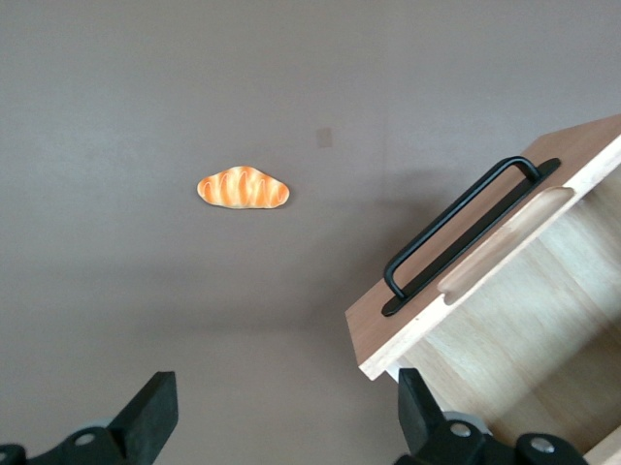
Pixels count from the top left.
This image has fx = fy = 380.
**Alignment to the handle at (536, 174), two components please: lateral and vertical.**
right: 0.207 m, up: 0.079 m

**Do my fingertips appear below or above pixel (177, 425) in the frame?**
above

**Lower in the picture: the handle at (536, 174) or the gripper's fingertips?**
the gripper's fingertips

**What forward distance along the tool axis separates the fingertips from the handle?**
~0.176 m

